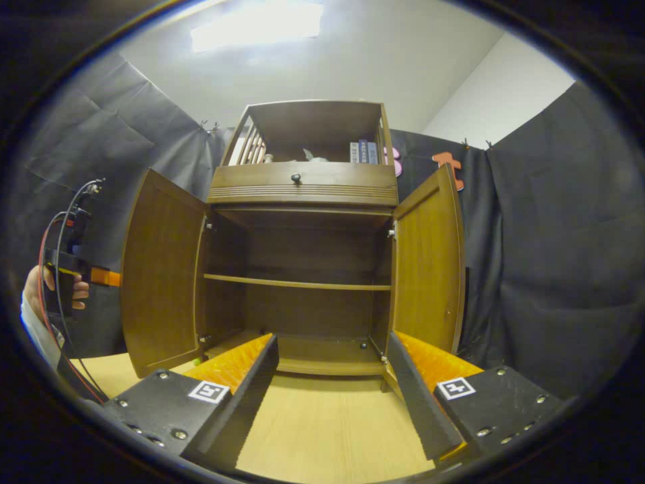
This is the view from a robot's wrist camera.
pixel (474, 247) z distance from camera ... 35.9 in
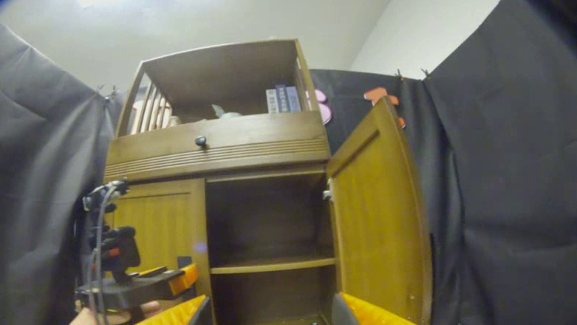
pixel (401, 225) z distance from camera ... 9.6 in
